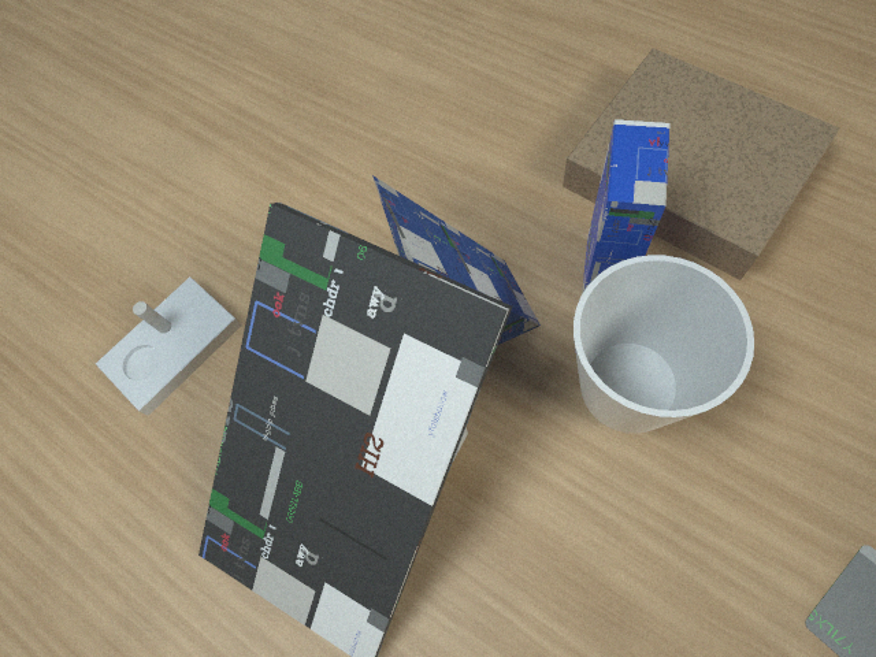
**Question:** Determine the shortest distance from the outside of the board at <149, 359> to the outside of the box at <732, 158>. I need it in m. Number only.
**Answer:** 0.23

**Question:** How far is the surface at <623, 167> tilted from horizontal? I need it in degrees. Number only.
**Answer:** 0

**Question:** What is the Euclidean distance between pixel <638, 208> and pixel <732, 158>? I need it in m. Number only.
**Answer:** 0.14

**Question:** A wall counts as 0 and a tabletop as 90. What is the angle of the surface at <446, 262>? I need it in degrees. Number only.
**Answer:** 26

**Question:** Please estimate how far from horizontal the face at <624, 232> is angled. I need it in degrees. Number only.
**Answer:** 90

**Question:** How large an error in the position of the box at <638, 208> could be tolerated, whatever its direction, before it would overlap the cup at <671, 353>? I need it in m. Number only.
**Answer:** 0.01

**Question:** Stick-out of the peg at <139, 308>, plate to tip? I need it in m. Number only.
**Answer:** 0.03

